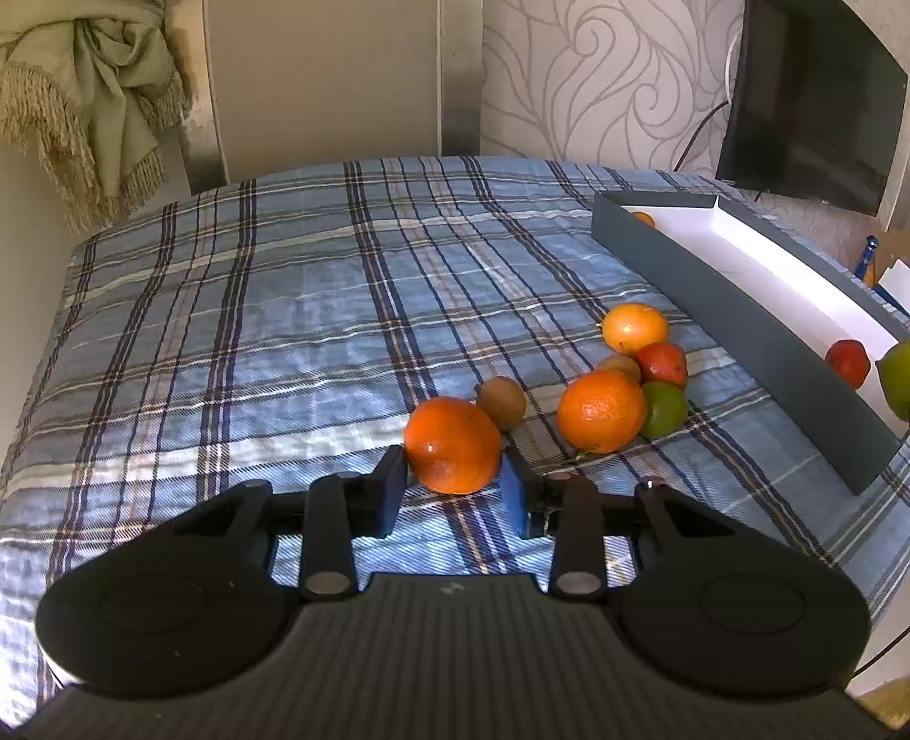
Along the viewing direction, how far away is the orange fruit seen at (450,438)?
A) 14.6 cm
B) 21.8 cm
A) 14.6 cm
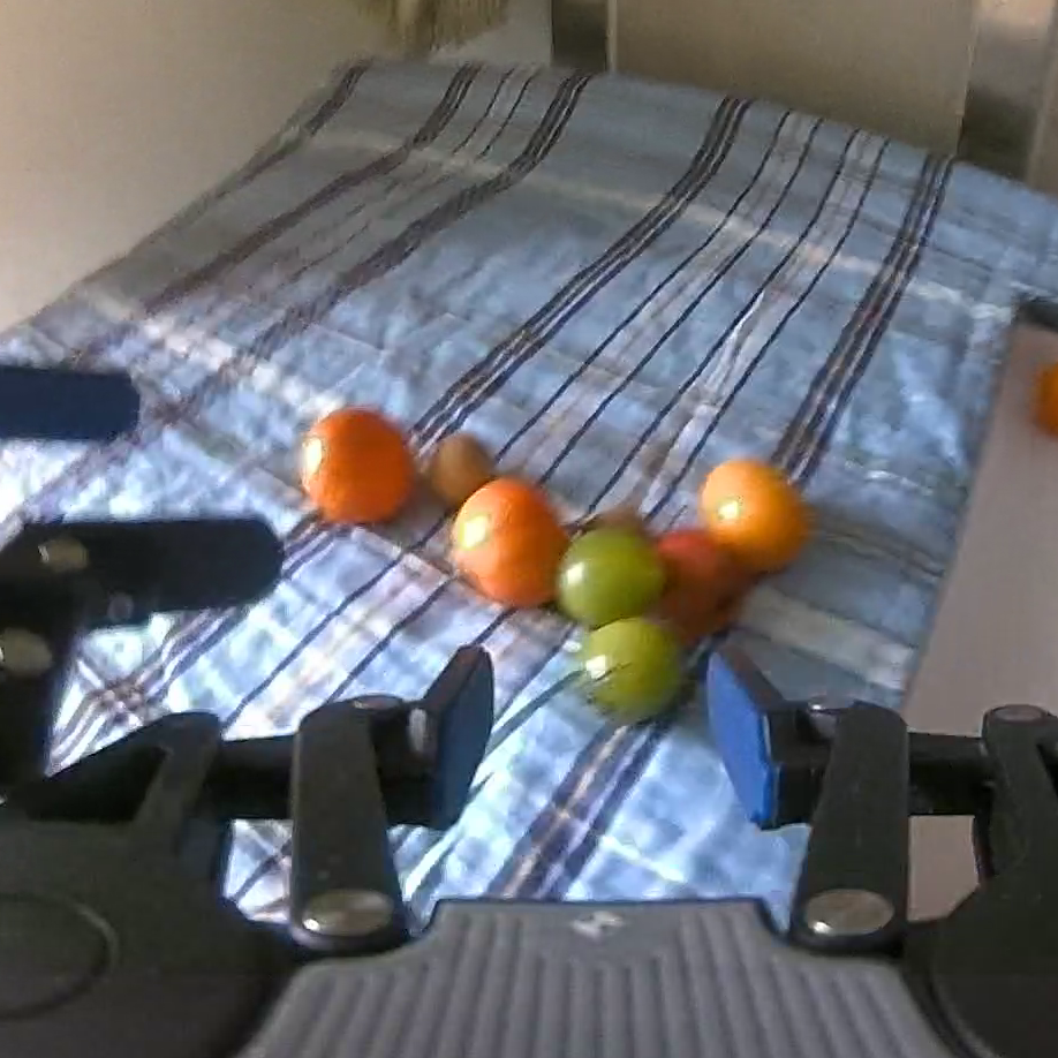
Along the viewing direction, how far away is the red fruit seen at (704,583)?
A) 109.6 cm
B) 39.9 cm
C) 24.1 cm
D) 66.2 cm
C) 24.1 cm
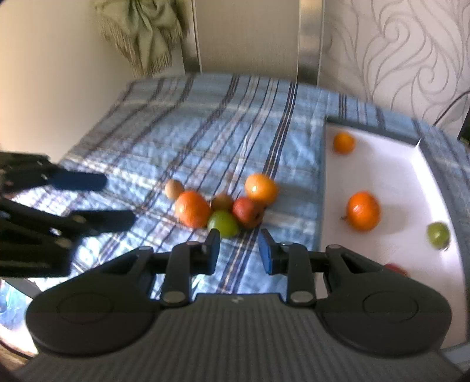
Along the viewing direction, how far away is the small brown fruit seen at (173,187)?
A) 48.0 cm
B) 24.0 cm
B) 24.0 cm
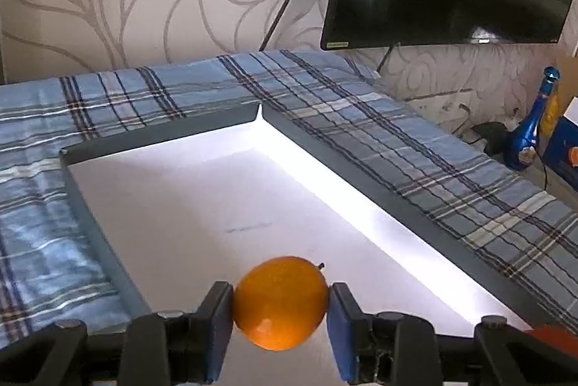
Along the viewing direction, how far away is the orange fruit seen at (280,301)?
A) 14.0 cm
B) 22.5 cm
A) 14.0 cm
